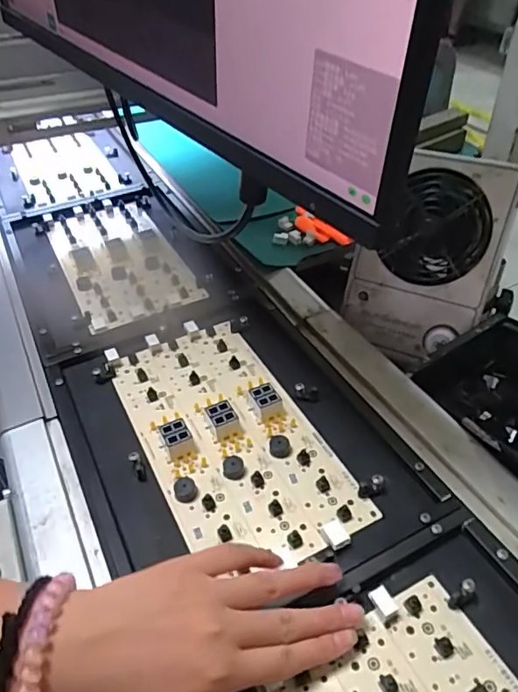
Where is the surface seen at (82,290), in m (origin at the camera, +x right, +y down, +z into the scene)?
(-0.202, -0.064, 0.612)

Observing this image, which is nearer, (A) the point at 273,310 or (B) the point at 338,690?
(B) the point at 338,690

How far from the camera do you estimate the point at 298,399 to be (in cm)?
46.9

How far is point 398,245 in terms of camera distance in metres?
0.552

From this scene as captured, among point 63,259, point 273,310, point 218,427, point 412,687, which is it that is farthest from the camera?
point 63,259

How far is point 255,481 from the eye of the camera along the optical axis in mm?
407

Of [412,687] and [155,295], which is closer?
[412,687]

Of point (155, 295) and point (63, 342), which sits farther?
point (155, 295)

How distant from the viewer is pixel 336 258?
24.34 inches

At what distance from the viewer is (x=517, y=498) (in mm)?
375

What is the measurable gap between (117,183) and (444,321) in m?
0.576

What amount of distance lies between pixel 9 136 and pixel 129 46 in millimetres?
240

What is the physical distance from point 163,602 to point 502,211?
17.48 inches

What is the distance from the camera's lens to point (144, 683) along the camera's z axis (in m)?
0.256

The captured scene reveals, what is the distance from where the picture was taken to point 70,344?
1.725 feet

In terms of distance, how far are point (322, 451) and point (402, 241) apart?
249 mm

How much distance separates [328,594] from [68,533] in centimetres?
18.4

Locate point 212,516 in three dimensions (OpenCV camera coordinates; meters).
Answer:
(-0.034, 0.124, 0.389)

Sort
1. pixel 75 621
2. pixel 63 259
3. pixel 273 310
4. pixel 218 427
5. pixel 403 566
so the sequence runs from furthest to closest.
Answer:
pixel 63 259
pixel 273 310
pixel 218 427
pixel 403 566
pixel 75 621

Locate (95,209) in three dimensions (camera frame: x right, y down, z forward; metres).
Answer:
(-0.231, -0.193, 0.755)

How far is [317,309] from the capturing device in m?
0.551

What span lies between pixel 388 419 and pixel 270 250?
293mm

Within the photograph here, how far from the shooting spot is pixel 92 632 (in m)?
0.261
